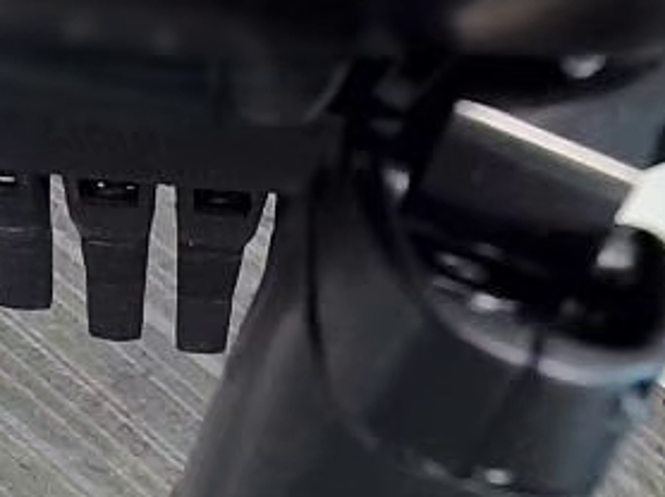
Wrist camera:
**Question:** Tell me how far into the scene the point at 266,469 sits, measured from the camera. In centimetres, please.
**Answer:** About 6.1cm.

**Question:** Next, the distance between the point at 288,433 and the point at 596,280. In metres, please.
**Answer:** Roughly 0.027m.

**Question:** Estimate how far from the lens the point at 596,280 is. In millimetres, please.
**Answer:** Its depth is about 61mm.

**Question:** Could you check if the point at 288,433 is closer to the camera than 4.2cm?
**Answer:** no

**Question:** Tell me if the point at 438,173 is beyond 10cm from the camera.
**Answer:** no

